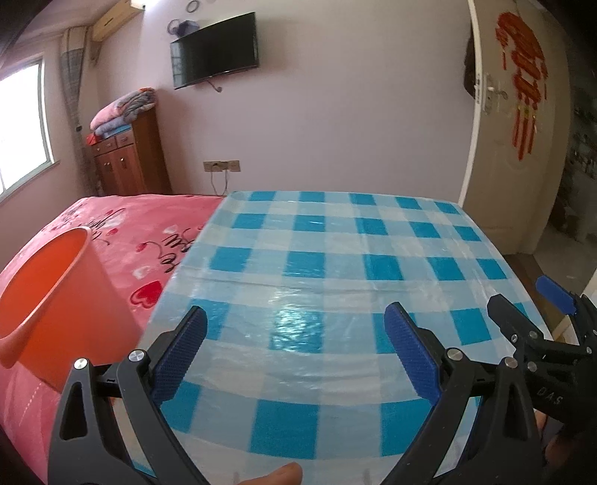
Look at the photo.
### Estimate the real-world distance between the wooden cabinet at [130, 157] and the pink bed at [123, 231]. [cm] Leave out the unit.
137.4

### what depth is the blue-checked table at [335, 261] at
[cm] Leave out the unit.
33.0

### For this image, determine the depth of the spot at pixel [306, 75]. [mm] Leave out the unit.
1136

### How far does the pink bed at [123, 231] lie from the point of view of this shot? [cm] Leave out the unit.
63.8

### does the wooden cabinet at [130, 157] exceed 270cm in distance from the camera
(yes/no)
no

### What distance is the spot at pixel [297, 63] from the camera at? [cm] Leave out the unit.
109.6

